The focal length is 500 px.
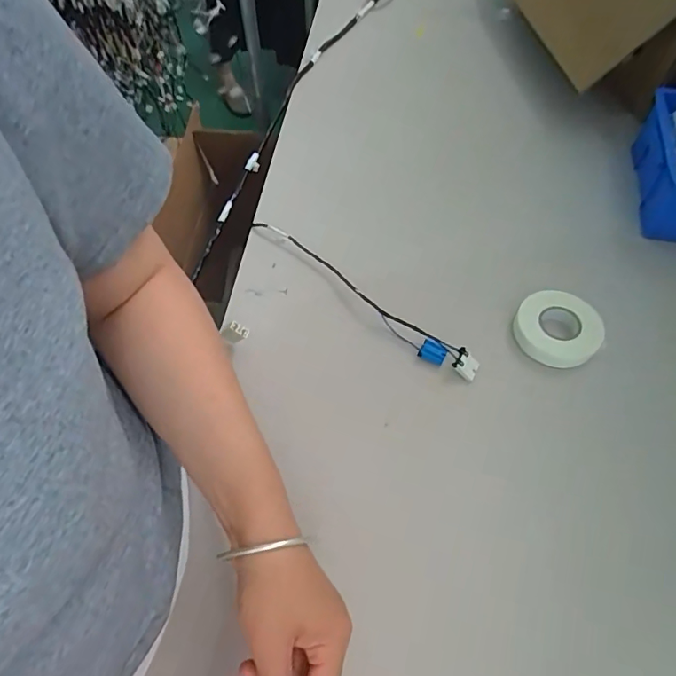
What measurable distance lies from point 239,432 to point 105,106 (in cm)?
20.8

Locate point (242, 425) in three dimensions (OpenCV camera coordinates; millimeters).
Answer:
(-66, 60, 346)

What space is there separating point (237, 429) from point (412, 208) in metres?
0.996

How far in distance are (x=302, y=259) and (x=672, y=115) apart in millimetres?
464

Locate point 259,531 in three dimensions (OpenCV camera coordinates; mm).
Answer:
(-51, 126, 325)

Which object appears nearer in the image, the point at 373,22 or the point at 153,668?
the point at 153,668

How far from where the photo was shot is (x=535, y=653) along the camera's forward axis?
1.552ft

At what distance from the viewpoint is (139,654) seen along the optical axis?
348mm

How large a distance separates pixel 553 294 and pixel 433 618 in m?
0.355

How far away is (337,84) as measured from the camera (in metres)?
1.098

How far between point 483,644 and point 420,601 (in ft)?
0.230

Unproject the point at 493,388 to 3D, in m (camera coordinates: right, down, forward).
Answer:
(0.157, 0.050, 0.500)

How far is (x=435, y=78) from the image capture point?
1.011 metres

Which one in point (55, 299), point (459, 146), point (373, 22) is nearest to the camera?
point (55, 299)

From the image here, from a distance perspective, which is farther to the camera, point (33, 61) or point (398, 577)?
point (398, 577)

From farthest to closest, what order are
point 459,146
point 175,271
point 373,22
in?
point 459,146 > point 373,22 > point 175,271

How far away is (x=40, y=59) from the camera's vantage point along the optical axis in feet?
0.732

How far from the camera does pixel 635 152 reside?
65.6 cm

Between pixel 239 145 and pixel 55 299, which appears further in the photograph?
pixel 239 145

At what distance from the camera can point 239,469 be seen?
1.104ft

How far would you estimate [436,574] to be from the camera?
503 mm

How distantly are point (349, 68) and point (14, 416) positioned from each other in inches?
41.71

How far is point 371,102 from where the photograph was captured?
109.9 centimetres
